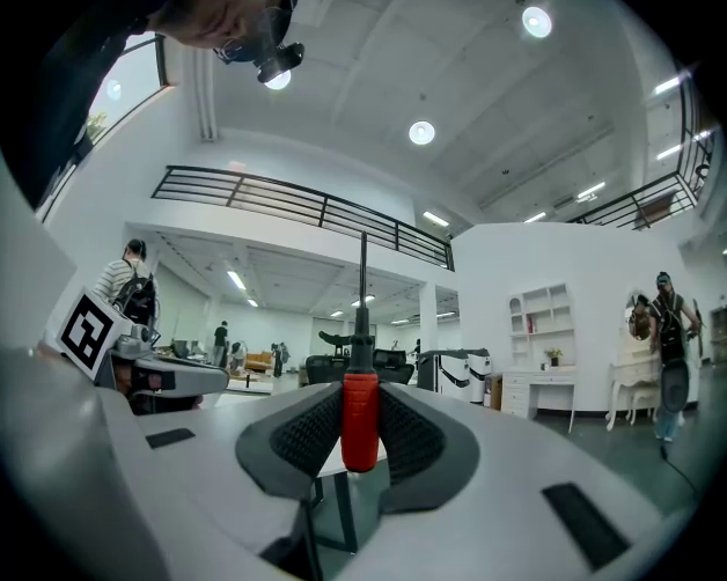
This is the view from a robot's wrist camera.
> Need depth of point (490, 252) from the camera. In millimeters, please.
2945 mm.
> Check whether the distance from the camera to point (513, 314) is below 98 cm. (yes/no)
No.
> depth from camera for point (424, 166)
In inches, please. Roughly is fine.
165 in.
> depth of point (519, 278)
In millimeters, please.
2335 mm.
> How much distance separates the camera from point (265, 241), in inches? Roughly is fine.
85 in.
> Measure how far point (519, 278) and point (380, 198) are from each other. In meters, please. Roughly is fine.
3.16 m.
